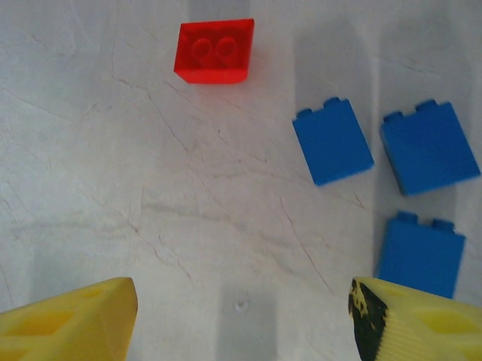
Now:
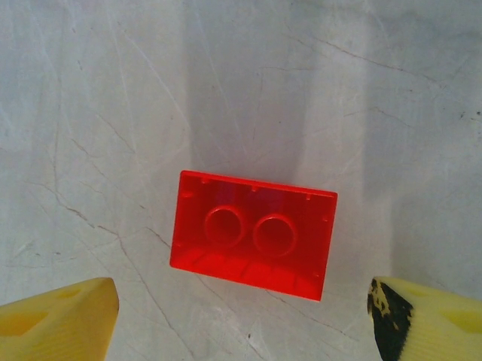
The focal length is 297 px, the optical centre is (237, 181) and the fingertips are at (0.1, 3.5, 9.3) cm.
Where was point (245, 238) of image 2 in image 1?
[212, 52]
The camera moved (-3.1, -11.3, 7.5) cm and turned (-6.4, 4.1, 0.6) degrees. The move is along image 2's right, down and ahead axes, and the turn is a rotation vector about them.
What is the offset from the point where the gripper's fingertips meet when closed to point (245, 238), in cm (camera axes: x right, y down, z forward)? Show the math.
In image 1: (212, 52)
Lens distortion: small
With the camera's turn undone = (212, 52) rotated by (6.4, -4.1, -0.6) degrees = (187, 9)
Parallax in y = 9 − 238 = -229 px
Pixels from centre = 9 − 181 = -172 px
Depth = (focal length × move down − pixels from centre × move ahead) ÷ parallax = (297 × (-11.3) − (-172) × 7.5) ÷ (-229) = (-3356.1 − (-1290)) ÷ (-229) = -2066.1 ÷ (-229) = 9.0 cm
Right of the camera = (x − centre x) × depth ÷ focal length = (245 − 237) × 9.0 ÷ 297 = 0.2 cm
Down from the camera = (y − centre y) × depth ÷ focal length = (238 − 181) × 9.0 ÷ 297 = 1.7 cm
Offset = (right, down, depth) − fingertips = (0.2, 1.7, 9.0) − (0.1, 3.5, 9.3) = (0.1, -1.8, -0.3) cm
Would closing now pinch that exact spot? maybe
